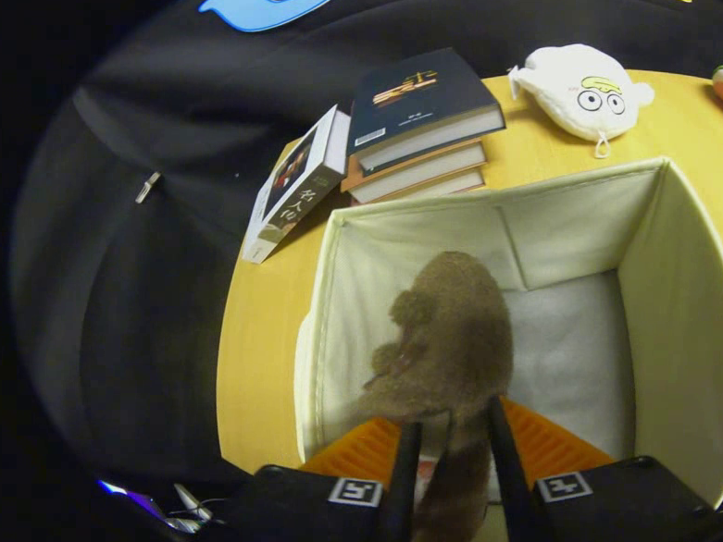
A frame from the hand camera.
the white plush seen at column 580, row 93 camera range - 22 cm
closer: the point at column 692, row 305 or the bench seen at column 261, row 306 - The point at column 692, row 305
nearer of the point at column 533, row 127 and the open box seen at column 678, row 306 - The open box seen at column 678, row 306
estimated depth of the point at column 521, row 99 - 36 cm
the point at column 664, row 144 distance from viewpoint - 21 cm
range the point at column 533, row 127 to the open box seen at column 678, row 306 - 36 cm
more distant of the point at column 557, row 168 / the point at column 478, row 247 - The point at column 557, row 168
